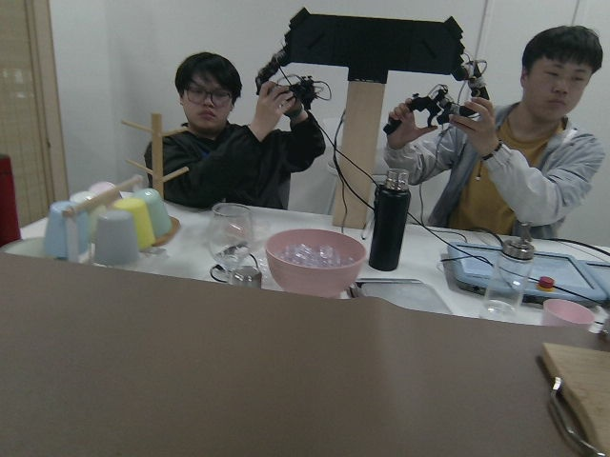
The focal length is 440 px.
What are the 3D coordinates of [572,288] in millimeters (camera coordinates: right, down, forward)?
(548, 119, 909)

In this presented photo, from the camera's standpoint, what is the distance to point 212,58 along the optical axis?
1.217m

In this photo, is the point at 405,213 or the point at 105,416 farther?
the point at 405,213

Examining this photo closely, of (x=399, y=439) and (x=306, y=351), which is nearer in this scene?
(x=399, y=439)

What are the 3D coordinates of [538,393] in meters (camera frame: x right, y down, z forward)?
(0.256, 0.178, 0.484)

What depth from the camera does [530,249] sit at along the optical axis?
76.7 centimetres

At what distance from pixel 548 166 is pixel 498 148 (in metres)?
0.246

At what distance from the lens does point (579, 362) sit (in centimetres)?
52.4

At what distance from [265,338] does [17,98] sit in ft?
5.658

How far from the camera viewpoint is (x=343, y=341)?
54.7 centimetres

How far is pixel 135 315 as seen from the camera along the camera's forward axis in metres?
0.556

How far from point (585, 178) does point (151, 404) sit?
1.193 meters

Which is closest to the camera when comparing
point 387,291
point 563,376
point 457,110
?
point 563,376

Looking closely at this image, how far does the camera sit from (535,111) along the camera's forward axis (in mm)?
1198

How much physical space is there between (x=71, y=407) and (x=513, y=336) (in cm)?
52.8

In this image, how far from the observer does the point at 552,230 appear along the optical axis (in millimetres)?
1314

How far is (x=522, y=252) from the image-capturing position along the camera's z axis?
76.1 cm

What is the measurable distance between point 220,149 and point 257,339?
28.96 inches

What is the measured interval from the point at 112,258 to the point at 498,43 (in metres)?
2.201

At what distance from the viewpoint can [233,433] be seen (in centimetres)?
40.2

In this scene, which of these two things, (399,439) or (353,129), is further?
(353,129)

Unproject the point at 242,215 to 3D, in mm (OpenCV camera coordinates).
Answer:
(-153, -37, 1073)

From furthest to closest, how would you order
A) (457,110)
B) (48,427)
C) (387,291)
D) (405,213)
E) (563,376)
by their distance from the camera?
(457,110), (405,213), (387,291), (563,376), (48,427)
